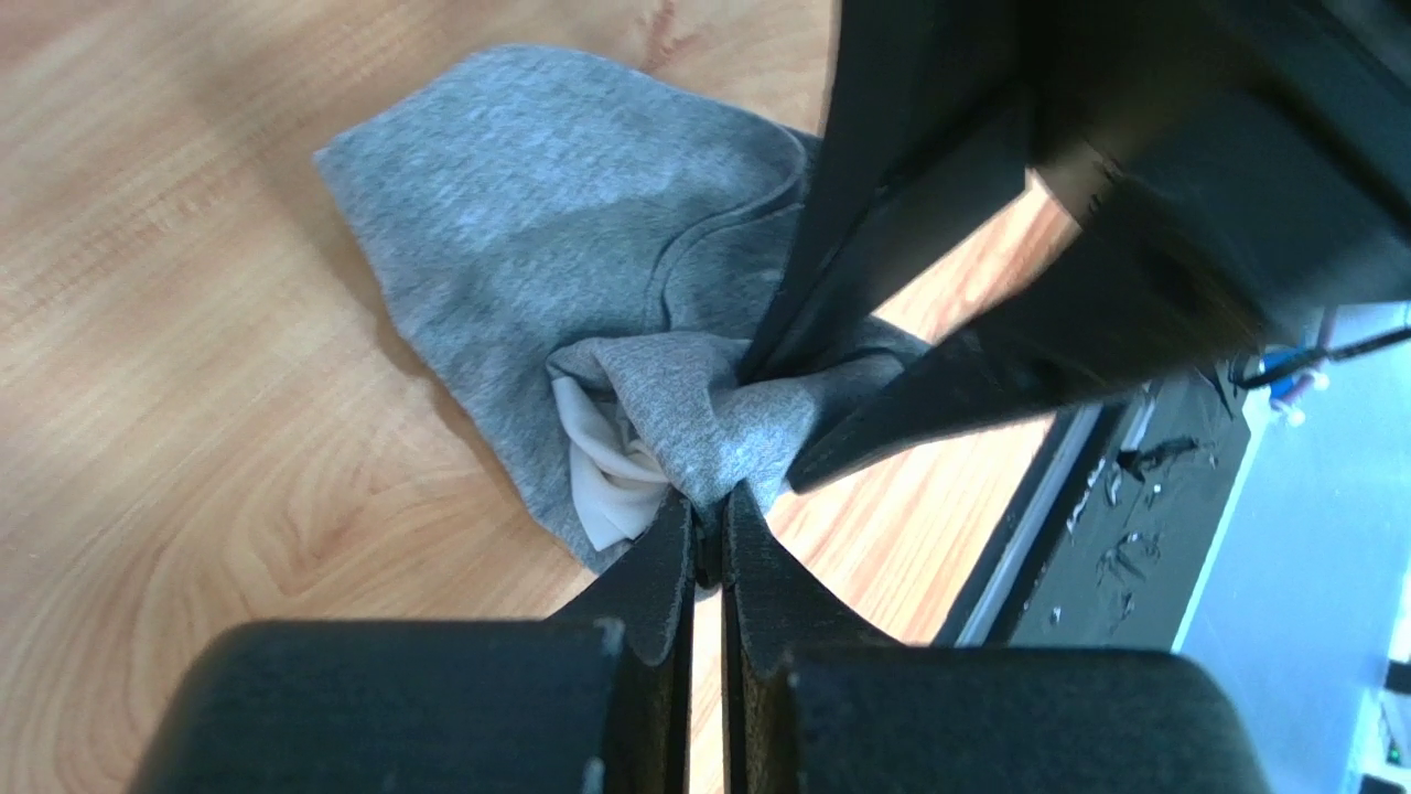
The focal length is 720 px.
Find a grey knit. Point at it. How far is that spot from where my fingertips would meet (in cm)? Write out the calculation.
Where the fingertips would meet: pixel (711, 495), depth ≈ 14.9 cm
Grey knit: pixel (570, 200), depth ≈ 14.9 cm
Ahead = object depth − fingertip depth = 14.9 − 14.9 = 0.0 cm
Right of the fingertips ≈ -2.9 cm
Down from the fingertips ≈ -6.1 cm
Total distance = √(ahead² + right² + down²) = √(0.0² + (-2.9)² + (-6.1)²) = 6.8 cm
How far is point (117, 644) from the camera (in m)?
0.12
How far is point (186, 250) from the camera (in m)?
0.12
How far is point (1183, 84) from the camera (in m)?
0.07
